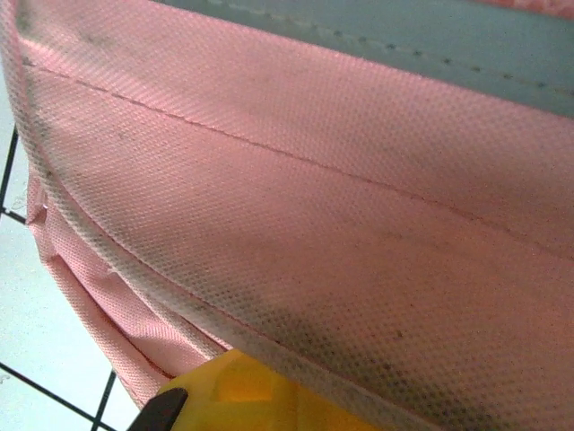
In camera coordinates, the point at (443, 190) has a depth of 11 cm.
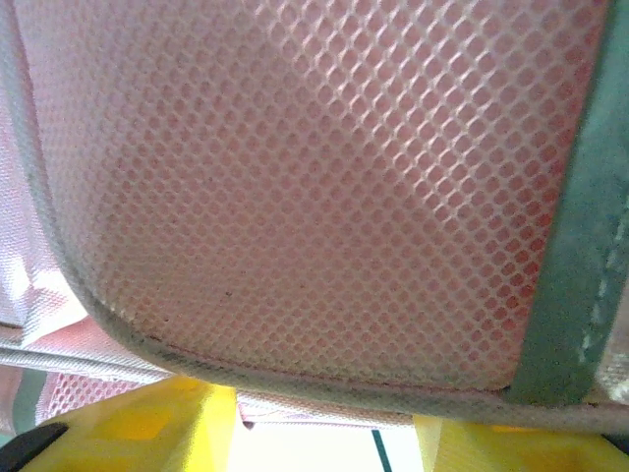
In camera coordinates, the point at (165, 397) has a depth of 7 cm.
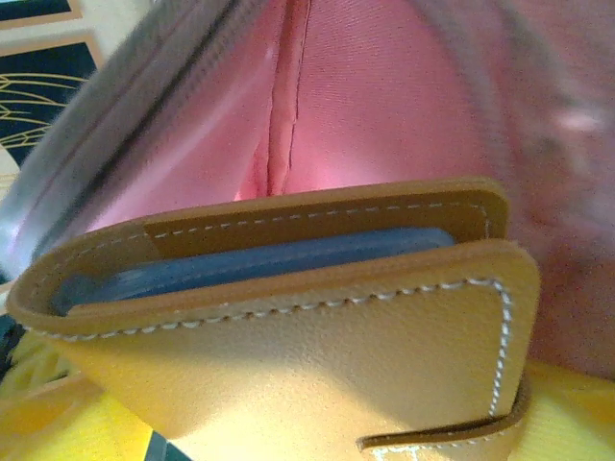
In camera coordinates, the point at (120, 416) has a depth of 8 cm.
